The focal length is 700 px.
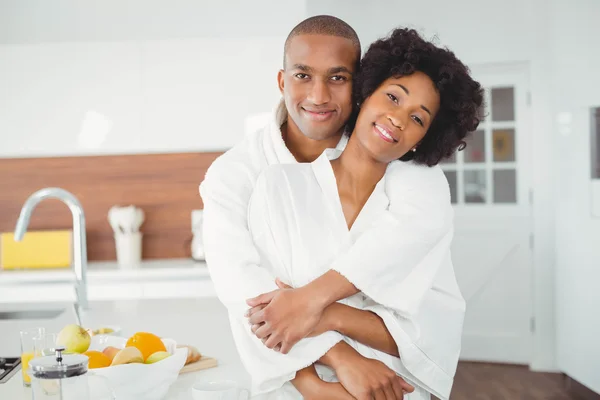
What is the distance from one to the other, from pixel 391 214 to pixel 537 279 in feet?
12.5

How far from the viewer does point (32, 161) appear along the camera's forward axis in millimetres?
4746

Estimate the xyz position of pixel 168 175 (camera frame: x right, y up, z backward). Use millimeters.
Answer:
(-897, 167, -4762)

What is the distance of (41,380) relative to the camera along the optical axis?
1304 mm

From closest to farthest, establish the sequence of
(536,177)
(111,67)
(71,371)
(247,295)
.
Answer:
1. (71,371)
2. (247,295)
3. (111,67)
4. (536,177)

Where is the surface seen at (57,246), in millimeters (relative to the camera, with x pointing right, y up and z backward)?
(-1540, -295, -4434)

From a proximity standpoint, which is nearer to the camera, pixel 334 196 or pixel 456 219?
pixel 334 196

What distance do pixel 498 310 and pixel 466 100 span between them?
388 centimetres

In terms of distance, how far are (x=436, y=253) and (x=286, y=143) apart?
0.52m

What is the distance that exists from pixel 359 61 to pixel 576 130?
3004mm

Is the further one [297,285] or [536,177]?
[536,177]

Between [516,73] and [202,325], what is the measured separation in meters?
3.47

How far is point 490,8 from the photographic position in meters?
4.98

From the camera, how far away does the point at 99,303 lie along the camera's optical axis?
2.98m

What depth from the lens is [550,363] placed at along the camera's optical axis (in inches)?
199

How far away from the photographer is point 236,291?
1537mm

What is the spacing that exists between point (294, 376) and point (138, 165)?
346 centimetres

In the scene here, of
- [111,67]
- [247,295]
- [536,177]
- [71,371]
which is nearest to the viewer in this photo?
[71,371]

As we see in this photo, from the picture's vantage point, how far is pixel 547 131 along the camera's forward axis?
16.3 ft

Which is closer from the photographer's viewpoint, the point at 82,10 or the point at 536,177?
the point at 82,10

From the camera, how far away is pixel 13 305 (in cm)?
309

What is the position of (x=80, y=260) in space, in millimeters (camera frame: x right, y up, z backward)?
(-748, -206, -2379)

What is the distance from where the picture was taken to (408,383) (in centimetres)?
161
